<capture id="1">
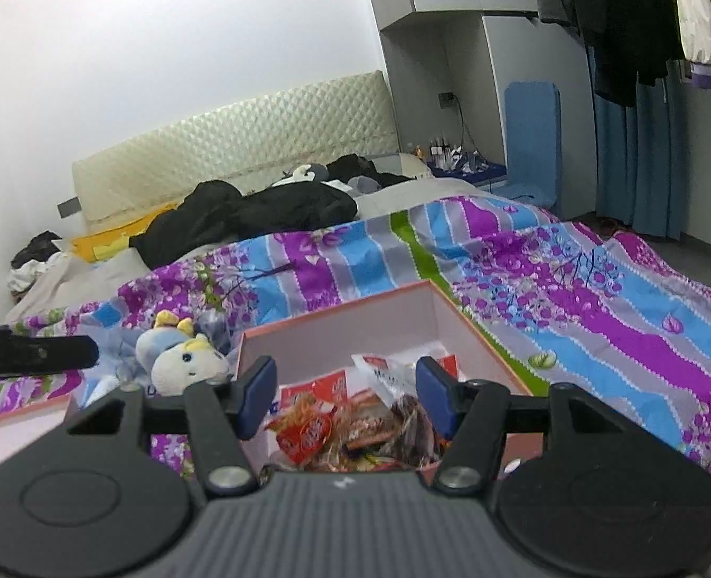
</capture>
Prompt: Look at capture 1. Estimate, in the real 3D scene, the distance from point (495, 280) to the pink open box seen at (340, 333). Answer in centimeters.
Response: Straight line: 33.1 centimeters.

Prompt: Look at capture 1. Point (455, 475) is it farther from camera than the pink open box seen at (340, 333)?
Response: No.

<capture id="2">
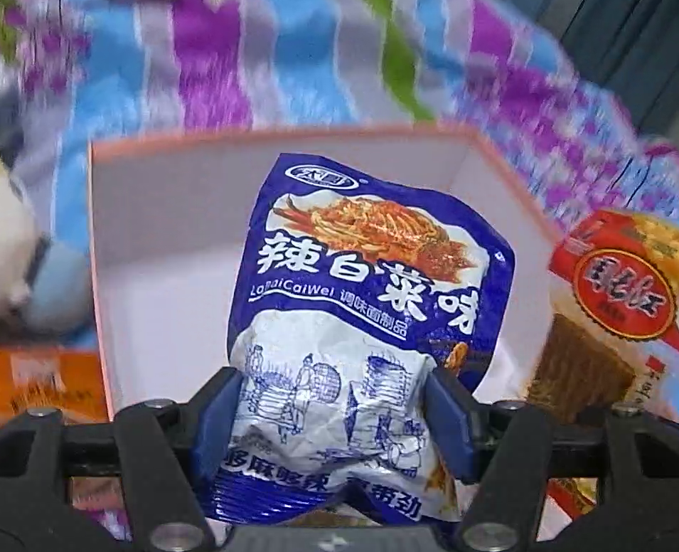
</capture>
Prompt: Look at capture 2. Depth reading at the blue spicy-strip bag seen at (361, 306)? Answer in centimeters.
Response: Approximately 17.4 centimeters.

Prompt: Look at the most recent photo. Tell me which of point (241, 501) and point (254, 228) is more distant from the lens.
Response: Point (254, 228) is the farther one.

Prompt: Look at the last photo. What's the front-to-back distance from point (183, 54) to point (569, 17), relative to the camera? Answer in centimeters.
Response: Just about 149.4 centimeters.

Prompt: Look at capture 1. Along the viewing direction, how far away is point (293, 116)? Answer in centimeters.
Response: Roughly 191.5 centimeters.

